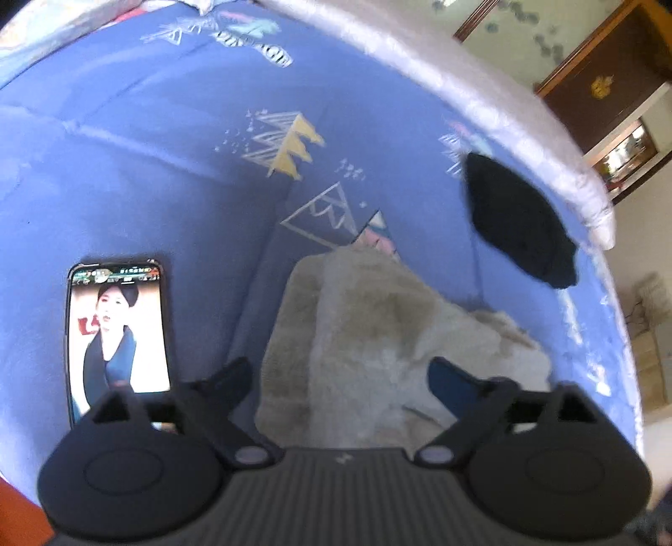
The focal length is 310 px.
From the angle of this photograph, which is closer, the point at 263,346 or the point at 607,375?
the point at 263,346

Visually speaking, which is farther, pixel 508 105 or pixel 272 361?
pixel 508 105

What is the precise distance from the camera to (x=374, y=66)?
1.861ft

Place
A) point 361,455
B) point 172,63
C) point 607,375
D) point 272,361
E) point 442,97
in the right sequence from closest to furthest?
point 361,455, point 272,361, point 172,63, point 607,375, point 442,97

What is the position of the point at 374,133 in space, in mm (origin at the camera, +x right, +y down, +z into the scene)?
(41, -223, 405)

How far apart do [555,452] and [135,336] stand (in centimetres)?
19.9

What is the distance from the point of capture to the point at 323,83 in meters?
0.413

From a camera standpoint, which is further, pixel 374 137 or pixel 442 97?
pixel 442 97

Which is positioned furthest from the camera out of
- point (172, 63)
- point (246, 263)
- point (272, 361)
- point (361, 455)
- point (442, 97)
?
point (442, 97)

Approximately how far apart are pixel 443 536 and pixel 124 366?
0.176 metres

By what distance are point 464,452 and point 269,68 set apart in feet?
1.635

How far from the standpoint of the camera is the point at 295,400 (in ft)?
0.595

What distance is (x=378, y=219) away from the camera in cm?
32.1

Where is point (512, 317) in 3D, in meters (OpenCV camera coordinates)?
(0.219, 0.035, 0.369)

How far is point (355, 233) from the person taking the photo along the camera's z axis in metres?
0.296

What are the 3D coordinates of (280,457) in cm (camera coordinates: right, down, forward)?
(-1.4, 3.6, 6.0)

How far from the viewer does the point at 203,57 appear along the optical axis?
314mm

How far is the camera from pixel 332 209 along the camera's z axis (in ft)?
0.967

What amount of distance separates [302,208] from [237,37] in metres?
0.398

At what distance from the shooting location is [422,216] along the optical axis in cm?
36.5

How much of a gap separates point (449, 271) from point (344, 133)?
8.54 inches

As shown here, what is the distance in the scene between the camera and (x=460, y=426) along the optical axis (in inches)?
2.77
